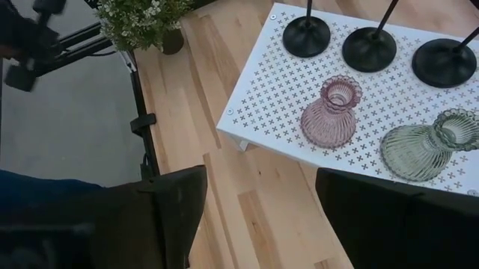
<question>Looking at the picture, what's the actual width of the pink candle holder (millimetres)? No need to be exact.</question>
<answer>56 mm</answer>
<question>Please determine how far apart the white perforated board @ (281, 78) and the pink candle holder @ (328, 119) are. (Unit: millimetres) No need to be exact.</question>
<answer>107 mm</answer>
